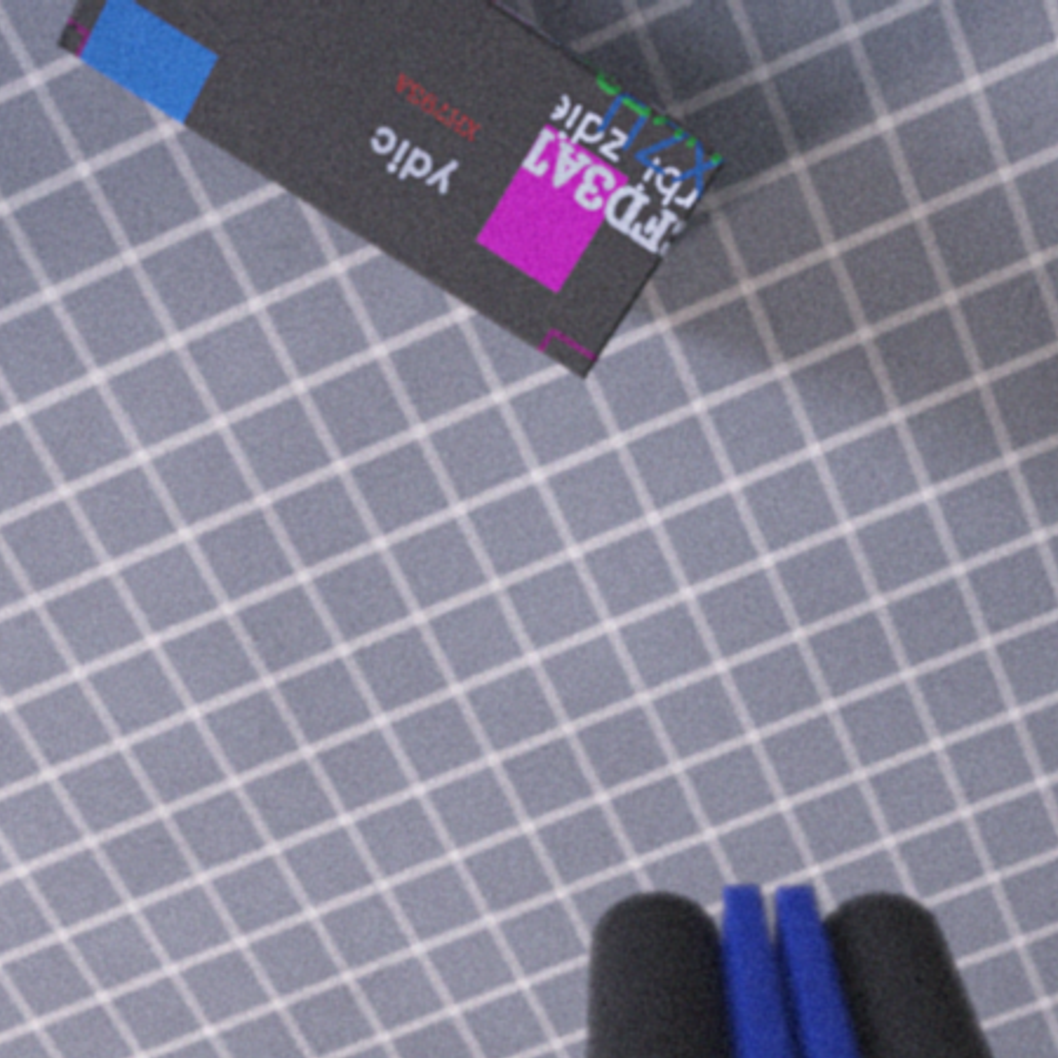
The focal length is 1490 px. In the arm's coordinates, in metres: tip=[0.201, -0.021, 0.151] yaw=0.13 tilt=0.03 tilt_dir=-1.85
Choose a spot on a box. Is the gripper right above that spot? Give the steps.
Box: pixel (431, 142)
Where the gripper would land: (677, 372)
Gap right in the image ≈ -0.037 m
Gap up in the image ≈ 0.047 m
Image right, in the arm's axes = (cos(yaw), sin(yaw)) = (cos(0.13), sin(0.13)) = (0.992, 0.130)
Image up, in the arm's axes = (-sin(yaw), cos(yaw)) = (-0.130, 0.992)
Move = gap right × image right + gap up × image up = -0.037 × (0.992, 0.130) + 0.047 × (-0.130, 0.992) = (-0.043, 0.042) m
New position = tip + move = (0.201, -0.021) + (-0.043, 0.042) = (0.158, 0.021) m
Distance to move = √((-0.043)² + 0.042²) = 0.060 m
Lined up (within 0.02 m)? 0.060 ≥ 0.02, so no
